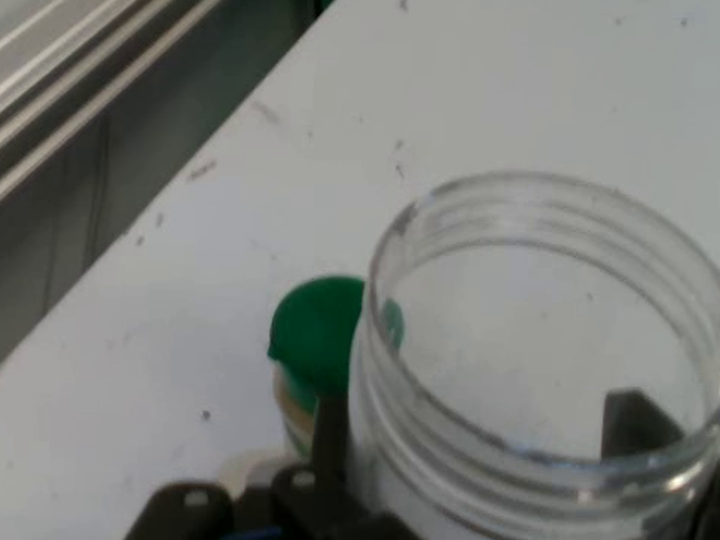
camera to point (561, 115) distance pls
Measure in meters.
Maybe 0.466 meters.
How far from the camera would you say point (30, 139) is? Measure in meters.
0.520 meters.
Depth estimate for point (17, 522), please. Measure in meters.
Its depth is about 0.315 meters.
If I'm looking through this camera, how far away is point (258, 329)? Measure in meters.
Point (258, 329) sits about 0.374 meters away.
